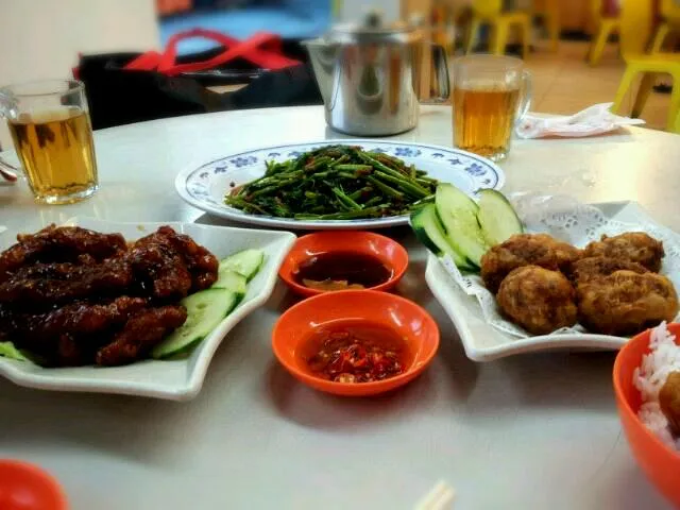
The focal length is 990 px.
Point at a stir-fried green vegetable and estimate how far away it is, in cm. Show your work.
Position in the image: (335, 186)
Edges: (224, 197), (435, 182)
Apparent size = √((435 − 224)² + (197 − 182)²) = 212 px
Real size ≈ 18.1 cm
Distance from the camera = focal length × real size ÷ apparent size = 990 × 18.1 ÷ 212 = 84.5 cm
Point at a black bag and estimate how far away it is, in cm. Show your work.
Position in the image: (193, 79)
Edges: (85, 89), (310, 70)
Apparent size = √((310 − 85)² + (89 − 70)²) = 226 px
Real size ≈ 29.0 cm
Distance from the camera = focal length × real size ÷ apparent size = 990 × 29.0 ÷ 226 = 127.0 cm
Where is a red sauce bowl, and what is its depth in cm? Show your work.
Position in the image: (355, 311)
Edges: (272, 337), (438, 333)
Apparent size = √((438 − 272)² + (337 − 333)²) = 166 px
Real size ≈ 11.1 cm
Distance from the camera = focal length × real size ÷ apparent size = 990 × 11.1 ÷ 166 = 66.2 cm
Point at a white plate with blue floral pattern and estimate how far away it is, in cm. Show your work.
Position in the image: (252, 168)
Edges: (175, 187), (497, 168)
Apparent size = √((497 − 175)² + (187 − 168)²) = 323 px
Real size ≈ 29.2 cm
Distance from the camera = focal length × real size ÷ apparent size = 990 × 29.2 ÷ 323 = 89.5 cm
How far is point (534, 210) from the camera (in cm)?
76.8
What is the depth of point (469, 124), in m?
0.98
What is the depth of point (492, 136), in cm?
97.4
